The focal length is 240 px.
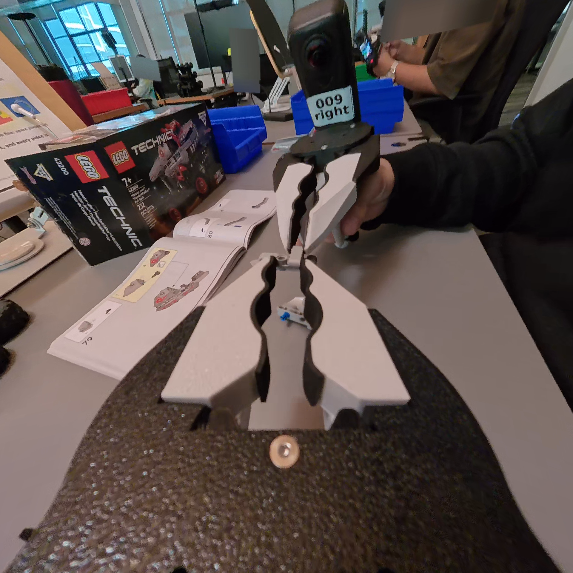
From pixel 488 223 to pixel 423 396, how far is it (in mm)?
345

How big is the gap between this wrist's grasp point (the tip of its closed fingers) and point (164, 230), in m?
0.306

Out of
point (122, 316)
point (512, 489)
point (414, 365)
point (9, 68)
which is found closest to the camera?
point (414, 365)

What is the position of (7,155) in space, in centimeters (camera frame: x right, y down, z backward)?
(-34.5, -16.2, -29.8)

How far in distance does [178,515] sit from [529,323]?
0.274 metres

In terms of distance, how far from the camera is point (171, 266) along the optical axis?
0.305 meters

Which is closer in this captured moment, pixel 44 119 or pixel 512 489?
pixel 512 489

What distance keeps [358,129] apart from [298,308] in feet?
0.563

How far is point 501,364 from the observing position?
0.179 meters

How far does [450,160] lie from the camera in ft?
0.903

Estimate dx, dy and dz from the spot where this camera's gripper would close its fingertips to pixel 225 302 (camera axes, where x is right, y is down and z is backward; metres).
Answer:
(-0.025, 0.021, 0.054)

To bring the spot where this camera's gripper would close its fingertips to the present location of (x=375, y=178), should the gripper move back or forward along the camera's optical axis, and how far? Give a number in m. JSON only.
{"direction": "forward", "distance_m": 0.075}

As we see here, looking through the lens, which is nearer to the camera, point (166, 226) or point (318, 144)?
point (318, 144)

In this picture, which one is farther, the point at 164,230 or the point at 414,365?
the point at 164,230

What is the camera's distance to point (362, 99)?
2.015ft

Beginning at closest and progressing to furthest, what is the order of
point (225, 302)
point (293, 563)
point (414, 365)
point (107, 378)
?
point (293, 563) < point (414, 365) < point (225, 302) < point (107, 378)

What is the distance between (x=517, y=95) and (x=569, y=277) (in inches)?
202.33

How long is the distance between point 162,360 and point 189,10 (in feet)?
24.199

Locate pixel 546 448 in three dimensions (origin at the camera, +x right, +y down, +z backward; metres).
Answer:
(0.153, 0.095, -0.141)

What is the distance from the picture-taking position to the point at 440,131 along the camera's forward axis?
1.023 m

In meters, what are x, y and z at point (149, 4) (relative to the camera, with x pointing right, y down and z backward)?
(-2.675, -5.534, -4.710)

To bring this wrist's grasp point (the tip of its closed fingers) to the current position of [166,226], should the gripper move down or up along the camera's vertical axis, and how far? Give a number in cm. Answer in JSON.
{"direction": "up", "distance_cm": 8.1}

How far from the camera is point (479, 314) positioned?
0.212 meters

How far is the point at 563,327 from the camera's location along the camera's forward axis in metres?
0.181

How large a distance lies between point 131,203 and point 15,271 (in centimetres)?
21.2

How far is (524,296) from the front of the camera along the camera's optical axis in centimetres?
21.6

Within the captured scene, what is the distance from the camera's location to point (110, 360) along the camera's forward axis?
0.221m
